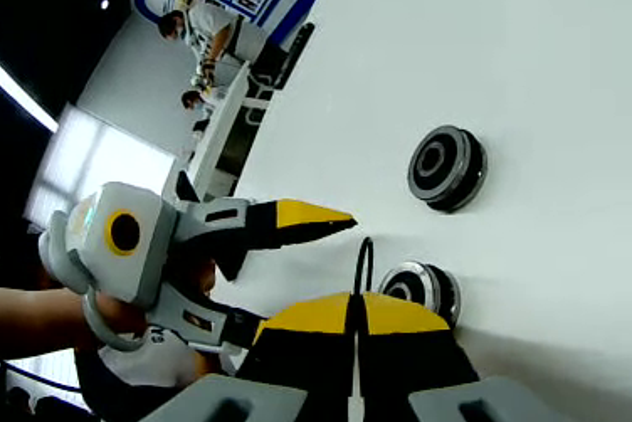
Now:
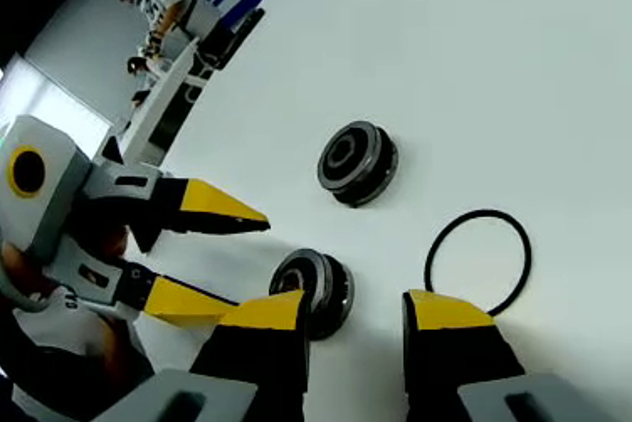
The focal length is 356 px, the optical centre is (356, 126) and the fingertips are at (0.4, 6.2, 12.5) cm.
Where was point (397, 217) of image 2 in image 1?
[497, 218]
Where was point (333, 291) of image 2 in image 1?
[442, 300]
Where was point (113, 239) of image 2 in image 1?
[203, 275]
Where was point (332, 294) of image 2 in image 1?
[441, 303]
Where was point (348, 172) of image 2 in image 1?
[441, 180]
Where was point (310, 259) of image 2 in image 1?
[414, 272]
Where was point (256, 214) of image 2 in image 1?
[344, 215]
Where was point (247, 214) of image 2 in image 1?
[337, 216]
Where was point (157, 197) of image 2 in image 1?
[250, 223]
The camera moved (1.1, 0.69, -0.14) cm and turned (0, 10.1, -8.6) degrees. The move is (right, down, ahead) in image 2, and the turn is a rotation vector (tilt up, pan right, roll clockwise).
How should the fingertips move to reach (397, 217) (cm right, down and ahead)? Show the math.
In image 1: (497, 218)
Lens distortion: too large to triangulate
Estimated depth ≈ 15.8 cm
Right of the camera ≈ 1.9 cm
Down from the camera ≈ 4.2 cm
Offset = (right, down, depth) - fingertips = (1.9, 4.2, 15.8) - (0.4, 6.2, 12.5) = (1.5, -2.0, 3.3) cm
If I closed now, would that point be between the fingertips? no
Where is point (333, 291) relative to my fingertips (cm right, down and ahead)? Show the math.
In image 1: (442, 300)
Lens distortion: too large to triangulate
Estimated depth ≈ 14.0 cm
Right of the camera ≈ -1.0 cm
Down from the camera ≈ 7.1 cm
Offset = (right, down, depth) - fingertips = (-1.0, 7.1, 14.0) - (0.4, 6.2, 12.5) = (-1.4, 0.9, 1.5) cm
If I closed now, would that point be between the fingertips? maybe
